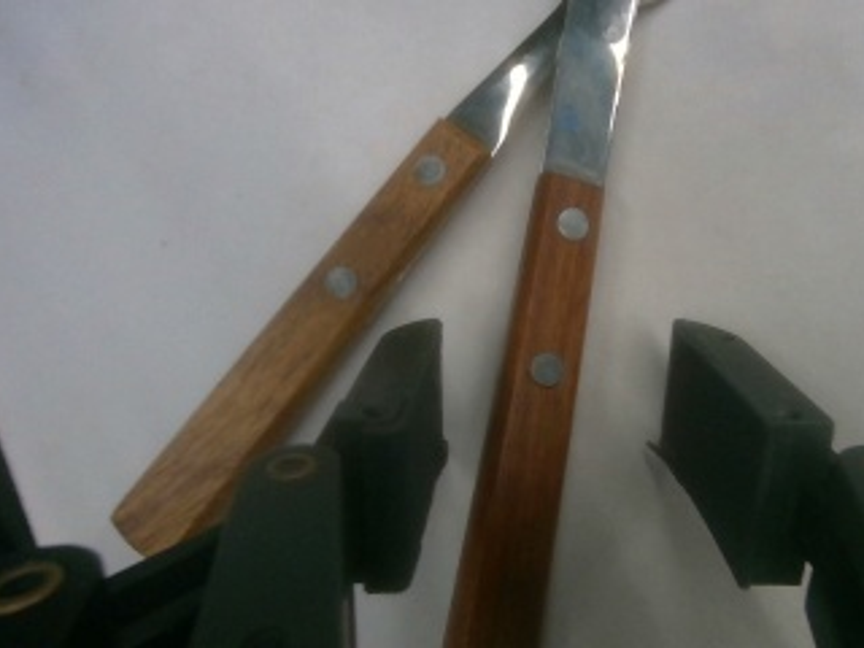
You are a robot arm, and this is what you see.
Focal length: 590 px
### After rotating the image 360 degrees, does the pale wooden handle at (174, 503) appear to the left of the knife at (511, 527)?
Yes.

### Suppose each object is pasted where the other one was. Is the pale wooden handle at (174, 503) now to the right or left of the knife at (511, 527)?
Right.

